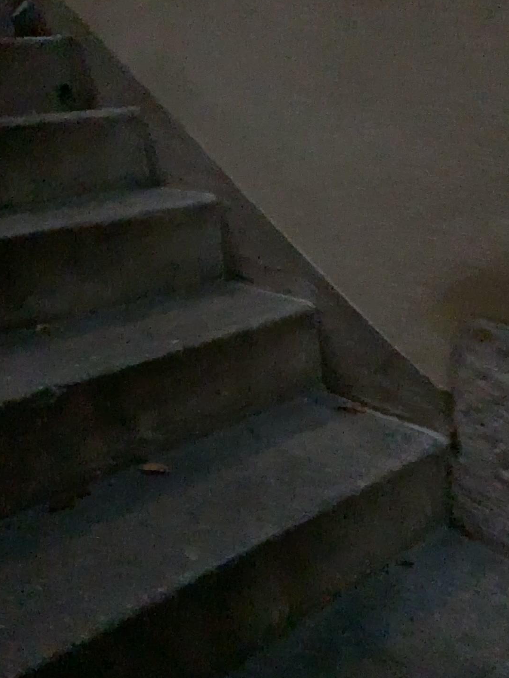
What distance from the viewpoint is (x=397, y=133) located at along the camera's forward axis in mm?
1187

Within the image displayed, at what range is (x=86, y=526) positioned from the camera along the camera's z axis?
1095 mm

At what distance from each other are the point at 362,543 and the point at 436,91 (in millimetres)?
707

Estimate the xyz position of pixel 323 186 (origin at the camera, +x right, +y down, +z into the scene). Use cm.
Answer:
(12, -28, 136)

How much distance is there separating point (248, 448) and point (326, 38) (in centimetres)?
71

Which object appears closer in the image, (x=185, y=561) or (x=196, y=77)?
(x=185, y=561)

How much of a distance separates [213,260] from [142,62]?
53cm

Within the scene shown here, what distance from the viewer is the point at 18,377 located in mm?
1175

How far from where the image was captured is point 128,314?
1.50 metres

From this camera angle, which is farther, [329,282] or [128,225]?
[128,225]

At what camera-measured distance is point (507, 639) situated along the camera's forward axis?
1052 millimetres

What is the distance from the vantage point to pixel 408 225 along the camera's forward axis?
1.22m

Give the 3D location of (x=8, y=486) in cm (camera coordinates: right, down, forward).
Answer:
(-37, 22, 113)

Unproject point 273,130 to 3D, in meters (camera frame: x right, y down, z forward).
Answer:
(0.04, -0.40, 1.43)

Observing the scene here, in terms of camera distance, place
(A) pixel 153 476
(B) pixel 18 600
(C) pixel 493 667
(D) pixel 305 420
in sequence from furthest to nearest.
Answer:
(D) pixel 305 420
(A) pixel 153 476
(C) pixel 493 667
(B) pixel 18 600

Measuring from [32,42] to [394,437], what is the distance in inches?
56.2

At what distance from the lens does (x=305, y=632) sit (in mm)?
1100

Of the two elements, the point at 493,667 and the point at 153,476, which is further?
the point at 153,476

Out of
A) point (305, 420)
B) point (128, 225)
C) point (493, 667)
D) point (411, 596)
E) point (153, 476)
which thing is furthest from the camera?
point (128, 225)

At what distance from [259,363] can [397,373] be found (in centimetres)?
26

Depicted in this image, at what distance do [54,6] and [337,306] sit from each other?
1.34 m

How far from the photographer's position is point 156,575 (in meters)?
0.97

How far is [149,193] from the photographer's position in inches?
65.5
